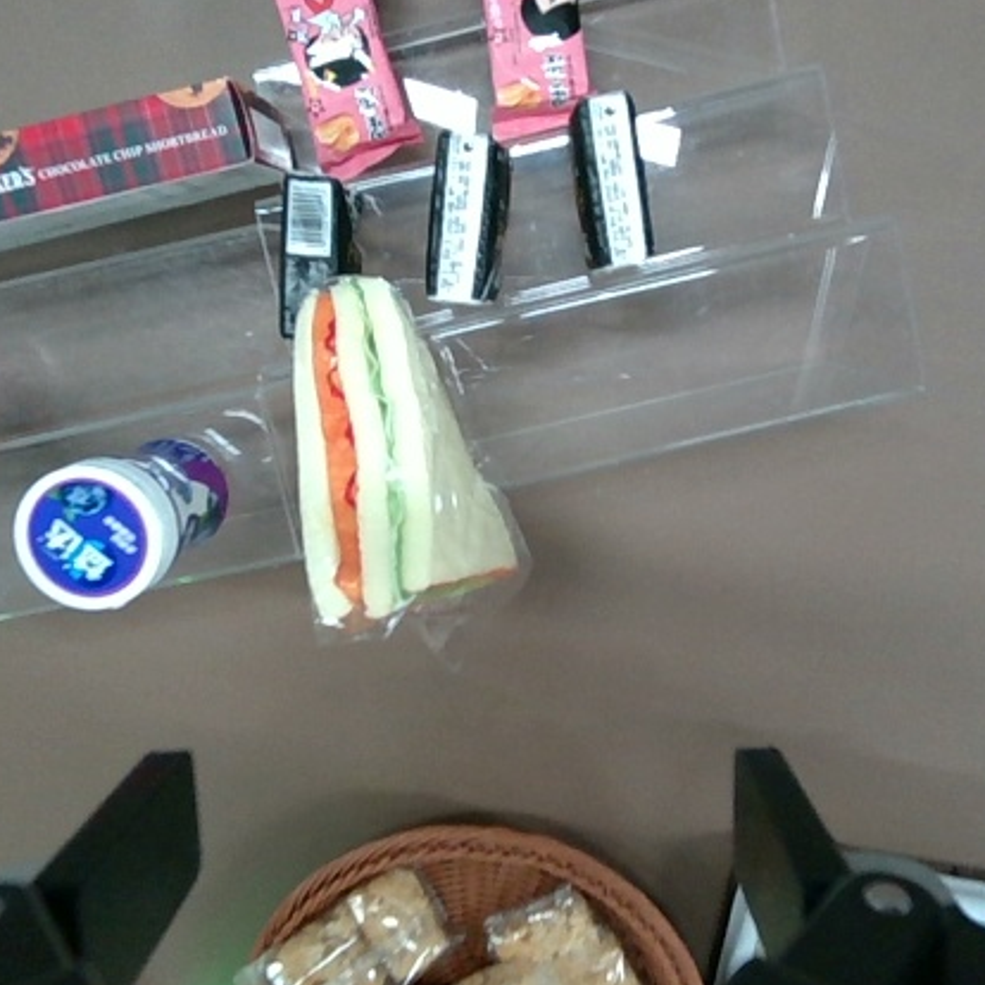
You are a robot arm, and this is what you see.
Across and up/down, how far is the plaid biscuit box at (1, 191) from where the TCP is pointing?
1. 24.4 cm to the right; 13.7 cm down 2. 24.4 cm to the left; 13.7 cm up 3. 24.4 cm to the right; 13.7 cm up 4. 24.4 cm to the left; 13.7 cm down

2

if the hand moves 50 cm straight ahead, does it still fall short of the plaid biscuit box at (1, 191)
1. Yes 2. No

2

